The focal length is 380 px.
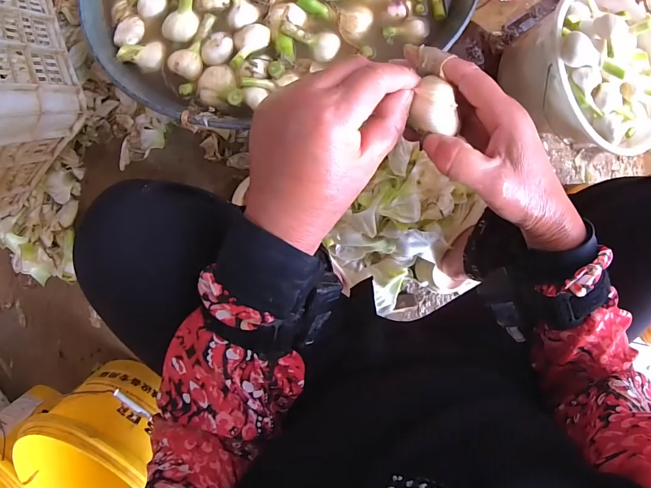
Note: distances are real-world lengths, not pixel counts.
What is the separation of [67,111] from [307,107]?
478mm

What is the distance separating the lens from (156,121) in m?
0.59

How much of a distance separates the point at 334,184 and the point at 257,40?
13.68 inches

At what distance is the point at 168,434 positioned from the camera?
23.4 centimetres

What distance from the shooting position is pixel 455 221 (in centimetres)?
58.7

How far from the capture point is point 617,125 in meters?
0.39

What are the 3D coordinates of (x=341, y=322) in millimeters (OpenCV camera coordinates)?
(15, 81, 381)

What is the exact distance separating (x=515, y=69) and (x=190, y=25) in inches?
20.86

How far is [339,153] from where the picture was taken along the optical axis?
20.1cm

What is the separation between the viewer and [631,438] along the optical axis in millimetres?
150

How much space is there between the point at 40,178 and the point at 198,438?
1.917 ft

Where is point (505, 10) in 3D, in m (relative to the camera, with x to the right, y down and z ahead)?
(0.360, -0.477, 0.596)

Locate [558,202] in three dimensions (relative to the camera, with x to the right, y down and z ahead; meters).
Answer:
(0.159, -0.026, 0.221)

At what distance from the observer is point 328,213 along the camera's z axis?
220 millimetres

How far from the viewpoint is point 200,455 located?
23.0 centimetres

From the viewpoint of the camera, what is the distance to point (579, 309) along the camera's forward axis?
9.22 inches
